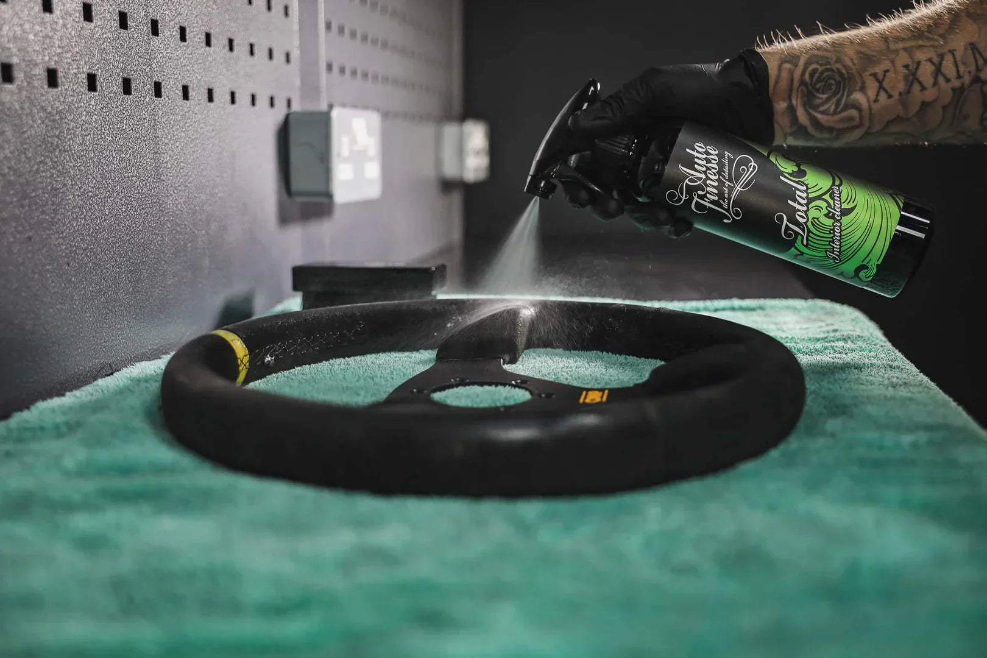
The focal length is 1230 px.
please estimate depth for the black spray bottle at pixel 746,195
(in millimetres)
787 mm
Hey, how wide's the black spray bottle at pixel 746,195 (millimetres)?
62 mm
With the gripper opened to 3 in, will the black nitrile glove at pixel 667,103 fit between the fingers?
no
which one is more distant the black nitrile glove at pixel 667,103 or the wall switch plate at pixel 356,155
the wall switch plate
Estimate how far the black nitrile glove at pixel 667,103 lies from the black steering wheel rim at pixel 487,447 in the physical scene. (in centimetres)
35.4 cm
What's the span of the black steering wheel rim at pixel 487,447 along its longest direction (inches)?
12.6 in
